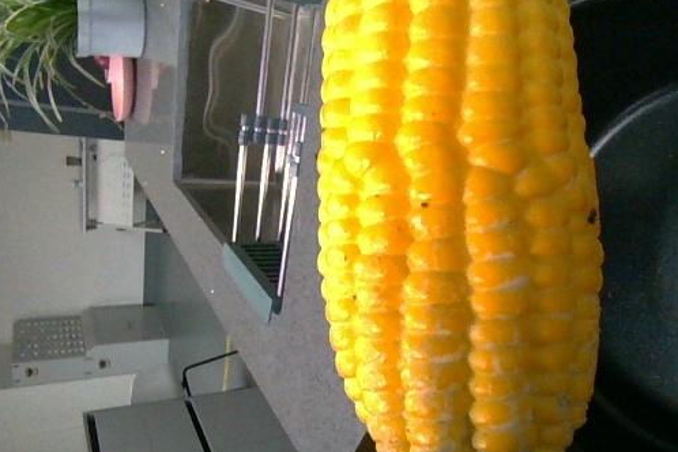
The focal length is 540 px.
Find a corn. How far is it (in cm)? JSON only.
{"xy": [460, 259], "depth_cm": 6.9}
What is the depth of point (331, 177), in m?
0.078
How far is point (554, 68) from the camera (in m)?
0.073
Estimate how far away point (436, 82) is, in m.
0.070
